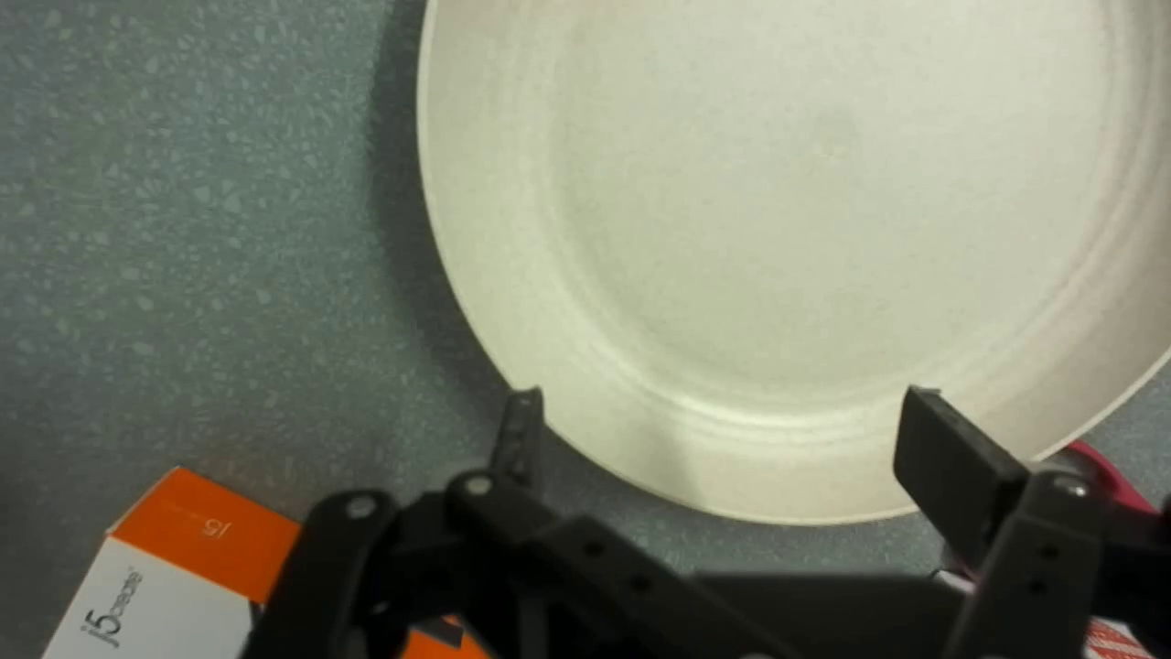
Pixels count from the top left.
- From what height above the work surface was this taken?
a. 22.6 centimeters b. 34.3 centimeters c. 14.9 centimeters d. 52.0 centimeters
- a. 22.6 centimeters
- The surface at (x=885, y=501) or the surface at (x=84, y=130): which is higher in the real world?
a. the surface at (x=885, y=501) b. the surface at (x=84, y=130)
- a. the surface at (x=885, y=501)
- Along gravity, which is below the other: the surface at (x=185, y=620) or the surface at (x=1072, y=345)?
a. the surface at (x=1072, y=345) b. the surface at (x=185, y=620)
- a. the surface at (x=1072, y=345)
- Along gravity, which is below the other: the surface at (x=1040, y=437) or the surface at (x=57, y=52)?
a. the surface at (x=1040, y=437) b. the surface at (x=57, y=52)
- b. the surface at (x=57, y=52)
